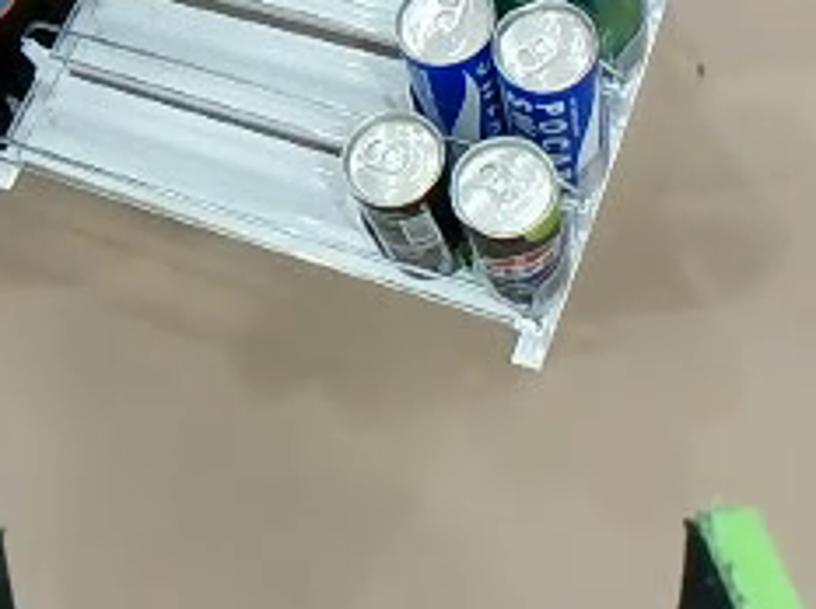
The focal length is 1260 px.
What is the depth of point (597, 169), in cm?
70.3
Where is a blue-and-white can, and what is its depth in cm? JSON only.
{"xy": [544, 43], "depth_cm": 60.4}
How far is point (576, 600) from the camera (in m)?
0.627
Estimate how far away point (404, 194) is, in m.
0.607
